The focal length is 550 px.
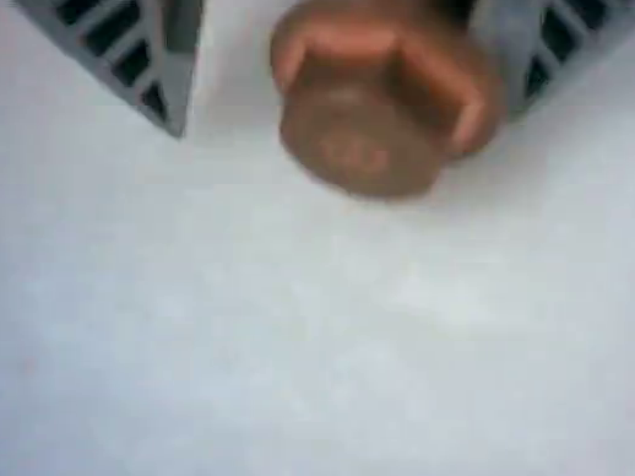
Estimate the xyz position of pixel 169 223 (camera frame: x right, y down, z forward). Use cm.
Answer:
(-3.7, -0.4, 13.8)

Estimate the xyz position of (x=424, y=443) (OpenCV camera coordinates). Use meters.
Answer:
(0.036, 0.070, 0.191)

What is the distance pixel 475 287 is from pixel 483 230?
0.062 feet

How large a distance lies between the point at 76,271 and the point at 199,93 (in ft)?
0.181

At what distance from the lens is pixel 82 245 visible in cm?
13.6

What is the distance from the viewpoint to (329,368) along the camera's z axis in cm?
16.9

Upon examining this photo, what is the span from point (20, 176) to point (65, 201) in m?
0.011

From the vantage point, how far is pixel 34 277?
5.42 inches

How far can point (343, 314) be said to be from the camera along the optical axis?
16.1 centimetres

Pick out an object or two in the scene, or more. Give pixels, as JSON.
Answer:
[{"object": "copper bolt", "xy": [379, 101]}]

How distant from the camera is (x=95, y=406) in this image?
159 millimetres

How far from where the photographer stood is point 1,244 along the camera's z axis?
0.132m

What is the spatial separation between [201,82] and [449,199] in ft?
0.233

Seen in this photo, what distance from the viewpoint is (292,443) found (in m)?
0.180

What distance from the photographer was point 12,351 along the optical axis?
0.146 meters
